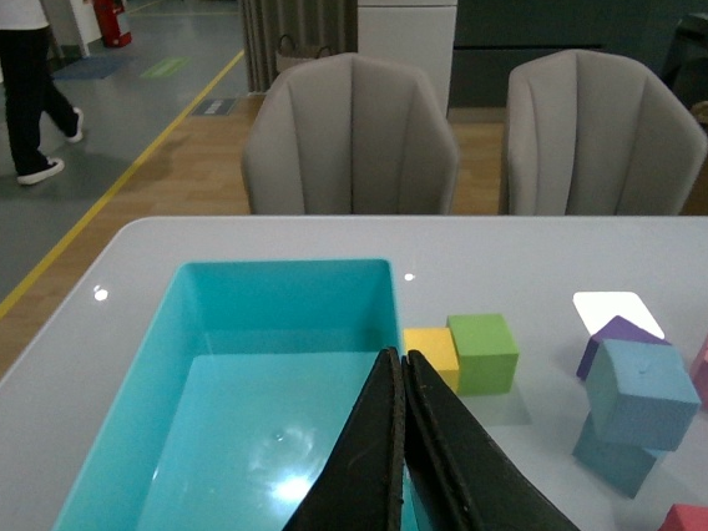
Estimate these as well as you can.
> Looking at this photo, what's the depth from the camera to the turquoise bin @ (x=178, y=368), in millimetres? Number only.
531
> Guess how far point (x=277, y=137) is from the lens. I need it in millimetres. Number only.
925
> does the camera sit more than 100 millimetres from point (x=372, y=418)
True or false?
False.
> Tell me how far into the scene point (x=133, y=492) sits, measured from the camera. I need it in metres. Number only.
0.414
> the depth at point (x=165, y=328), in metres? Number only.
0.499
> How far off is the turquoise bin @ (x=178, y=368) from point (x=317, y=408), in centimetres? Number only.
15.4
